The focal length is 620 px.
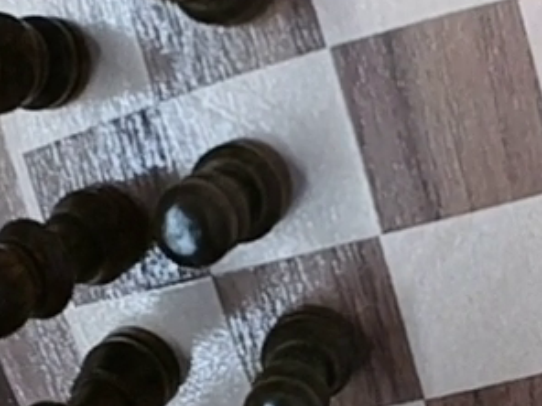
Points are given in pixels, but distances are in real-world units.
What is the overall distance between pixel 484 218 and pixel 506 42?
27mm

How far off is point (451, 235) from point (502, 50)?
1.17 inches

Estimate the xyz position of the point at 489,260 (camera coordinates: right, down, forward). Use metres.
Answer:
(0.034, 0.009, 0.094)

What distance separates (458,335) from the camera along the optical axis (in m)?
0.10

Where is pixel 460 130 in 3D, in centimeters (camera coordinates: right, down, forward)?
(2.9, -1.1, 9.1)

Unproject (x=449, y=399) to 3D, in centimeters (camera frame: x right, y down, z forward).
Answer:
(3.0, 3.4, 10.0)

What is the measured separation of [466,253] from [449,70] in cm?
2.9

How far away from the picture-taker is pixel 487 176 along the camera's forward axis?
91 mm

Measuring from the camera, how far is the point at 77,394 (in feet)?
0.31

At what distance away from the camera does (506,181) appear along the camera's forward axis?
0.09 meters

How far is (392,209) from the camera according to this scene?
9.6 cm

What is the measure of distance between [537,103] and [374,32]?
0.089 feet

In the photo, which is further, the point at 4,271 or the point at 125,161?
the point at 125,161

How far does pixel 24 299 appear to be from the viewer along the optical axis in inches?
3.01

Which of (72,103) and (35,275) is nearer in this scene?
(35,275)

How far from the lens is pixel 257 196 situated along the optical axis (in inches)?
3.52

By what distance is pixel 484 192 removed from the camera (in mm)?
92

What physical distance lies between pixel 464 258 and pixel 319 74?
37 millimetres

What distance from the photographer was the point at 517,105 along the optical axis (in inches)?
3.45

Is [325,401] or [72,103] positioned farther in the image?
[72,103]
